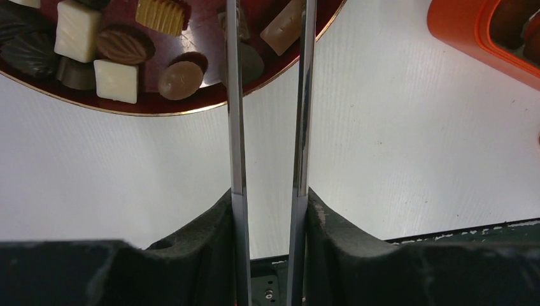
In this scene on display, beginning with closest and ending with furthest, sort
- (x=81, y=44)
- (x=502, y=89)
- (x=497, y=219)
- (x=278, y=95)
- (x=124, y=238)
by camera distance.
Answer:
(x=81, y=44) < (x=278, y=95) < (x=502, y=89) < (x=124, y=238) < (x=497, y=219)

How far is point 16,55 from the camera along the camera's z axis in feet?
0.556

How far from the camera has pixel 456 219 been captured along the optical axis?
1.124ft

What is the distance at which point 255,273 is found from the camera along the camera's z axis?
34.5cm

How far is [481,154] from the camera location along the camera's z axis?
0.295 meters

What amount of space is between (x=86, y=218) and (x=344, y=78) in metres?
0.287

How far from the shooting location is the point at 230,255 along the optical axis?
0.104m

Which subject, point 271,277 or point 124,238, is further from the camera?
point 271,277

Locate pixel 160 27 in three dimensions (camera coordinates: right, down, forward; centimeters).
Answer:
(-7.2, -8.0, 17.3)

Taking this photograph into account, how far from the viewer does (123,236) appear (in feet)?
0.969

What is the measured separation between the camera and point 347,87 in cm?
23.9

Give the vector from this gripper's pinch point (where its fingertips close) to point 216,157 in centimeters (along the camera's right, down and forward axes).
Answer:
(-5.3, -1.5, 11.0)

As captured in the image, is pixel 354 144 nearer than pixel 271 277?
Yes

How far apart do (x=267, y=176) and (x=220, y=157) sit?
5.1 cm

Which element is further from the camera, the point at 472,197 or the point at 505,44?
the point at 472,197

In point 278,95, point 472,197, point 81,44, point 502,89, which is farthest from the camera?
point 472,197

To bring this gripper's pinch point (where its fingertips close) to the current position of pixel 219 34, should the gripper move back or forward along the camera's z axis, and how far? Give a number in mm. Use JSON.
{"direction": "forward", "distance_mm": 53}

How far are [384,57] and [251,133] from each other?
13.1cm

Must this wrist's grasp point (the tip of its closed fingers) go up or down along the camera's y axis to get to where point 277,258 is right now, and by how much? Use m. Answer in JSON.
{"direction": "down", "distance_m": 0.111}

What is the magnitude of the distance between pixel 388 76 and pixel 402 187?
0.131 metres

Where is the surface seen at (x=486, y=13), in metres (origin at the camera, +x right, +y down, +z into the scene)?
(0.129, -0.086, 0.166)

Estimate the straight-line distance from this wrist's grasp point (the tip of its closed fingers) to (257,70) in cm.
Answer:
9.6

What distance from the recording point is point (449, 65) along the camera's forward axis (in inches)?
9.45

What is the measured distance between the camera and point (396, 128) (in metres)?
0.266

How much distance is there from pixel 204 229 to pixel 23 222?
29.6 centimetres

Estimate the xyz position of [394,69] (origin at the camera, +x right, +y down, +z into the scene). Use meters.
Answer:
(0.104, -0.073, 0.236)

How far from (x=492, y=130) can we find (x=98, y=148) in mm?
383
